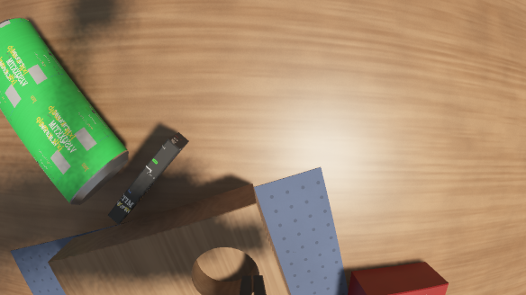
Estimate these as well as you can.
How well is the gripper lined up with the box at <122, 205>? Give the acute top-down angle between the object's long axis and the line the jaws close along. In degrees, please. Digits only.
47

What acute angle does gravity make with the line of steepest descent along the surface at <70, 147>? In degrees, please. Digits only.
66

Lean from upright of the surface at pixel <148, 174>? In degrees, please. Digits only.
90

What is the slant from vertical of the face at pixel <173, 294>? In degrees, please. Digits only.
90

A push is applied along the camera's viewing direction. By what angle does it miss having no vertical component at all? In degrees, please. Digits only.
80

